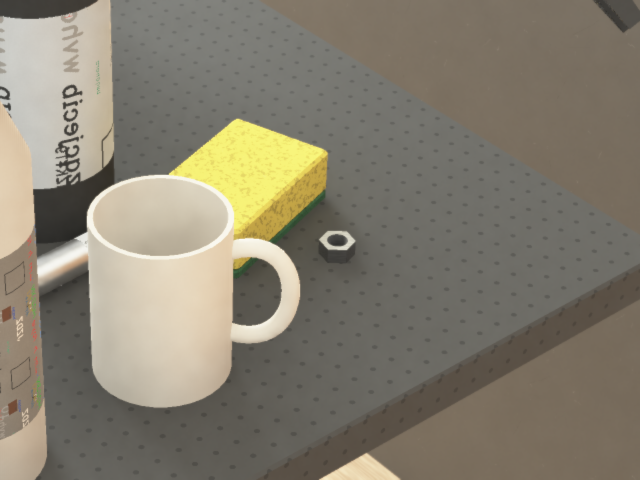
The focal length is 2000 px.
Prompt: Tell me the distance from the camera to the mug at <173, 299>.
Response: 104.6 centimetres

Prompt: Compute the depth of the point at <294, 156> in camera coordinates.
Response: 123.0 centimetres

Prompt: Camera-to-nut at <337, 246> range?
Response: 121.4 centimetres

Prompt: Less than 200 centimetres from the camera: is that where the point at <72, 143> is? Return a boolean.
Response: true

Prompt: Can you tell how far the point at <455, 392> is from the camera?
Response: 113.9 centimetres

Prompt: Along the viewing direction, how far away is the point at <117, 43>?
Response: 140.2 centimetres

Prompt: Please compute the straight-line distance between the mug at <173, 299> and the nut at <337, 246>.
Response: 19.1 centimetres

